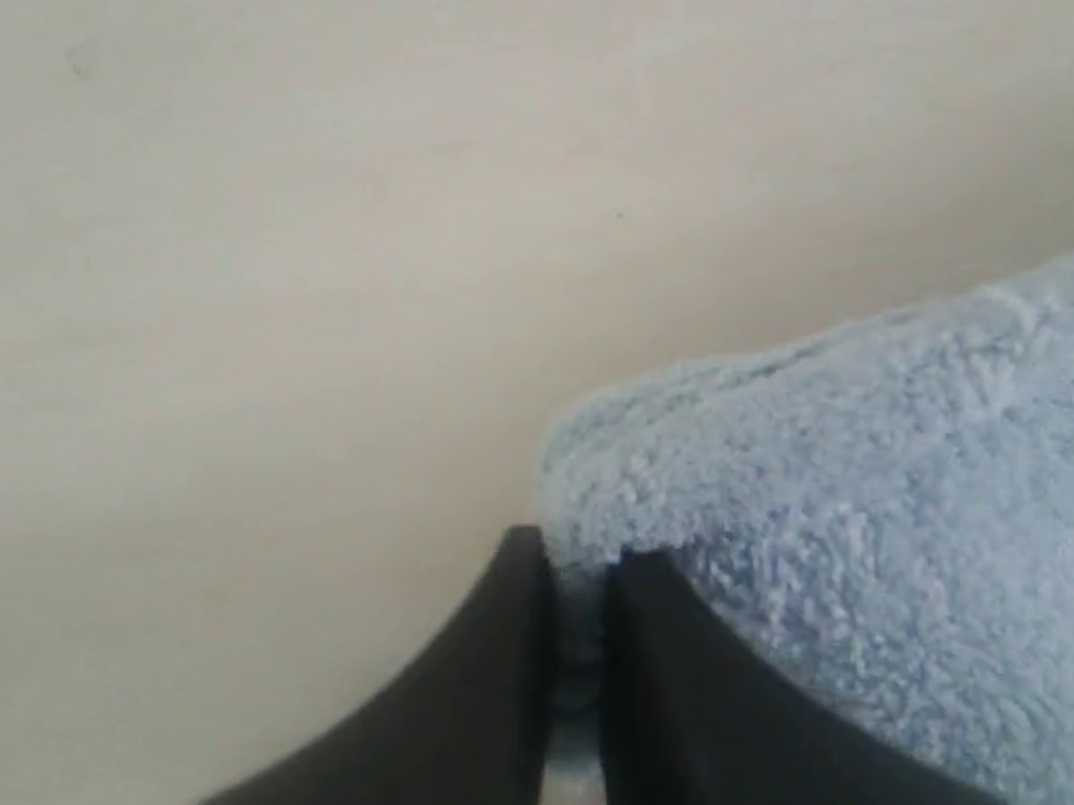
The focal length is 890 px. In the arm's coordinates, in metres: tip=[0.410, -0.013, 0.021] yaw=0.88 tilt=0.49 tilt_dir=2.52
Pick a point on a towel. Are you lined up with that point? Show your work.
Towel: pixel (905, 497)
Spot straight below the gripper: (591, 599)
Offset right in the image ≈ 0.049 m
Offset up in the image ≈ 0.018 m
Image right, in the arm's axes = (cos(yaw), sin(yaw)) = (cos(0.88), sin(0.88)) = (0.637, 0.771)
Image up, in the arm's axes = (-sin(yaw), cos(yaw)) = (-0.771, 0.637)
Move = offset right × image right + offset up × image up = 0.049 × (0.637, 0.771) + 0.018 × (-0.771, 0.637) = (0.017, 0.049) m
Goal = tip + move = (0.410, -0.013) + (0.017, 0.049) = (0.427, 0.036) m
Length of the move = √(0.017² + 0.049²) = 0.052 m
Lined up (within 0.02 m)? 0.052 ≥ 0.02, so no
